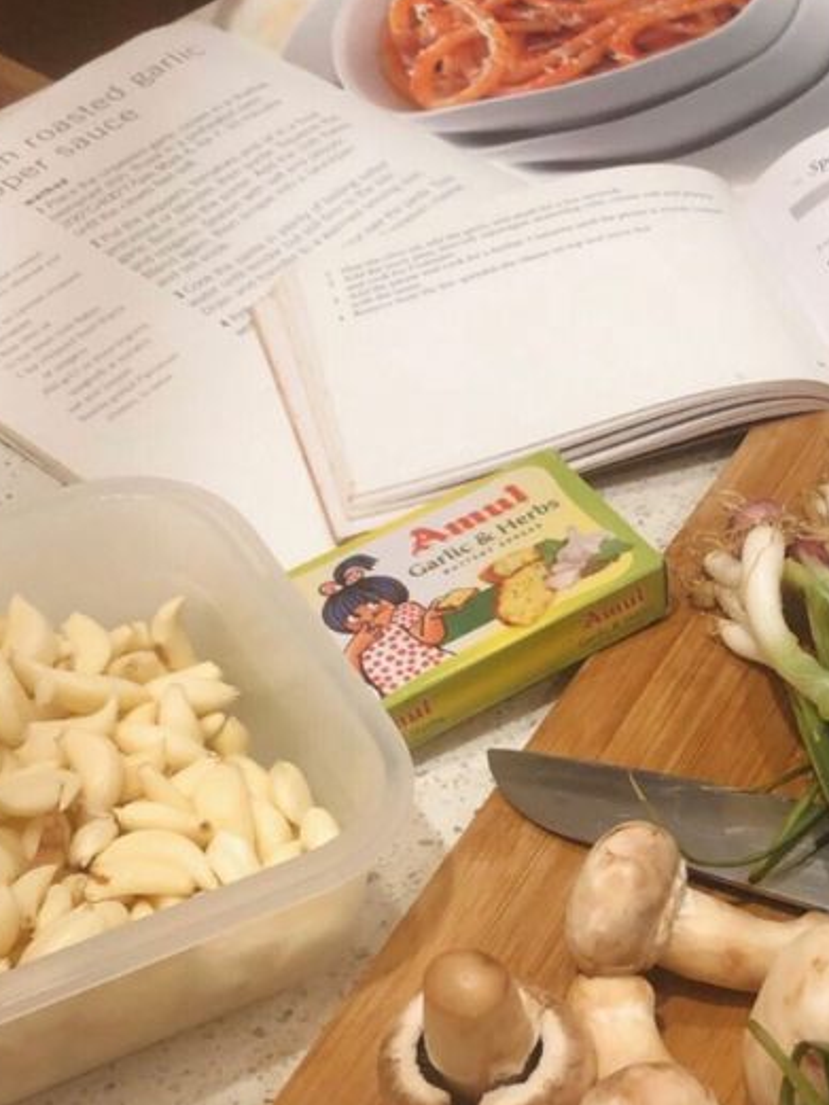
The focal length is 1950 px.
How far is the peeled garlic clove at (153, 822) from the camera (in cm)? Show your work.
Endpoints: (116, 812), (200, 824)
True size ≈ 3.3 cm
Size in pixels = √((200 - 116)² + (824 - 812)²) = 85 px
Depth = focal length × true size / size in pixels = 1950 × 3.3 / 85 = 75.7 cm
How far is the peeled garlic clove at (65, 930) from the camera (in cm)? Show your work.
Endpoints: (20, 958), (107, 914)
True size ≈ 3.6 cm
Size in pixels = √((107 - 20)² + (958 - 914)²) = 97 px
Depth = focal length × true size / size in pixels = 1950 × 3.6 / 97 = 72.4 cm
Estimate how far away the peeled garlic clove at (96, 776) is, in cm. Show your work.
Endpoints: (76, 726), (110, 813)
True size ≈ 3.6 cm
Size in pixels = √((110 - 76)² + (813 - 726)²) = 93 px
Depth = focal length × true size / size in pixels = 1950 × 3.6 / 93 = 75.5 cm
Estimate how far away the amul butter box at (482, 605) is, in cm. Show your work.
Endpoints: (353, 667), (624, 520)
True size ≈ 14.0 cm
Size in pixels = √((624 - 353)² + (667 - 520)²) = 308 px
Depth = focal length × true size / size in pixels = 1950 × 14.0 / 308 = 88.6 cm
